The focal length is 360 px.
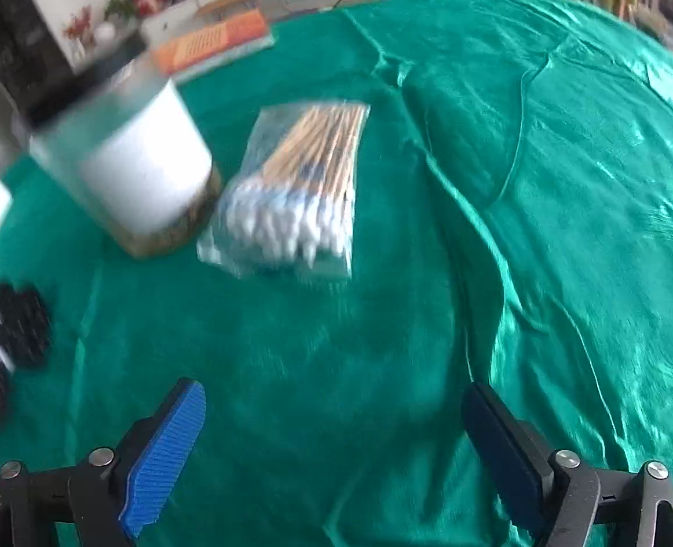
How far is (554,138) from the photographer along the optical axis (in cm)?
18.2

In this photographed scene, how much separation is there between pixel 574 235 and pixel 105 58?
23.5 centimetres

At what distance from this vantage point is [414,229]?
0.164 m

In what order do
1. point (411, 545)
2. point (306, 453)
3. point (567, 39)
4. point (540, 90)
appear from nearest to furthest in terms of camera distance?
point (411, 545) → point (306, 453) → point (540, 90) → point (567, 39)

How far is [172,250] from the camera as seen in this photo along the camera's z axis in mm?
192

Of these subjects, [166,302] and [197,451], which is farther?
[166,302]

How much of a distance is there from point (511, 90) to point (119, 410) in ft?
1.038

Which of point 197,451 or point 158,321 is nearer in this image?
point 197,451

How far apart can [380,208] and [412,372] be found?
0.083 metres

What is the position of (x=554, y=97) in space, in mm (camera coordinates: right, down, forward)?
(161, -132, 206)

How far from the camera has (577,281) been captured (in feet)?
0.431

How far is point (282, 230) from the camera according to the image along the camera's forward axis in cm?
14.8

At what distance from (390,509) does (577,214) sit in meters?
0.158

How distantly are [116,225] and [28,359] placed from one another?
0.114m

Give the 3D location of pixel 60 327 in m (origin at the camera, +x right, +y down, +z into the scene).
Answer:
(-0.178, 0.034, 0.180)

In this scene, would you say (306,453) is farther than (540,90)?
No

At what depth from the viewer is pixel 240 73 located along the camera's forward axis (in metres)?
0.318

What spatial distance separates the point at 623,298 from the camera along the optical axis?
0.122 metres

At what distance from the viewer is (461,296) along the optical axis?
5.48 inches

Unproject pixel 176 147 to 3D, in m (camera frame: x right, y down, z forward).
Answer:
(-0.087, -0.069, 0.174)

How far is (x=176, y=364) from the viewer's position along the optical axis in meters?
0.150

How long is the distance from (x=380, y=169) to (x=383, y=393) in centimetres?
12.0

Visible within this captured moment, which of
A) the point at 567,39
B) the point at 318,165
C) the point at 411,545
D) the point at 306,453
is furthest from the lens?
the point at 567,39
